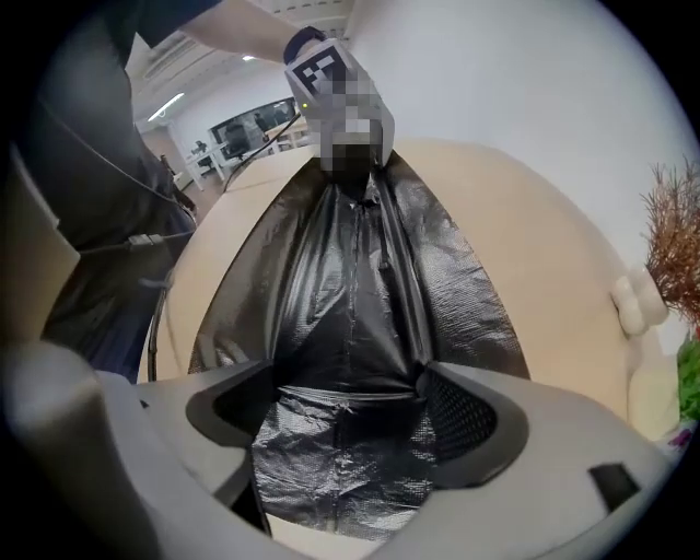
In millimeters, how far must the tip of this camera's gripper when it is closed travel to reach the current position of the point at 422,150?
498

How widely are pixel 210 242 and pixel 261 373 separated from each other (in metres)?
0.253

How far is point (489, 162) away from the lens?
12.36 inches

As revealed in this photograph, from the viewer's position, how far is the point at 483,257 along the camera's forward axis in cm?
14.4

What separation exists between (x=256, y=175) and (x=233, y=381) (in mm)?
478

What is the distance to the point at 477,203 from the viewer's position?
200 millimetres

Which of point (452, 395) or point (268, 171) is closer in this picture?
point (452, 395)

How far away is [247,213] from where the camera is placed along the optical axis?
23.4 cm

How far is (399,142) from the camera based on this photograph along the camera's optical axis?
0.390m

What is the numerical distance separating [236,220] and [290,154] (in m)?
0.339

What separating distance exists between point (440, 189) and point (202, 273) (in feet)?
1.199

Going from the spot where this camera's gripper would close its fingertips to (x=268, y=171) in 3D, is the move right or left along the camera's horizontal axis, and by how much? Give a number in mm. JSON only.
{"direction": "left", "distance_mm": 212}

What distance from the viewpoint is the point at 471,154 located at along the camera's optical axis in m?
0.341

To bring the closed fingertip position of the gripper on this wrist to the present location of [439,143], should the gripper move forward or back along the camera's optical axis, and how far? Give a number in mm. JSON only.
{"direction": "forward", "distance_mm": 288}

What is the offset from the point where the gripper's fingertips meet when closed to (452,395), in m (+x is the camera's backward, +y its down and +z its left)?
(0.053, -0.006, -0.047)

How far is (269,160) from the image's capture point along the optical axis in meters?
0.413

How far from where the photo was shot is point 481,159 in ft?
1.064

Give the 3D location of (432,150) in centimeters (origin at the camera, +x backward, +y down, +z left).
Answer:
(-34.9, -35.2, -21.2)

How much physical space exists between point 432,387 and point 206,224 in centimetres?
40.0

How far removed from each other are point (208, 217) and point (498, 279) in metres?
0.477

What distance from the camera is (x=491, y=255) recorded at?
0.476 feet

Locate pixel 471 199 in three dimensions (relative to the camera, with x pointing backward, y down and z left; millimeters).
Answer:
(-206, -125, -182)

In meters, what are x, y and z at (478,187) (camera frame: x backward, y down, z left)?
(-0.229, -0.167, -0.223)
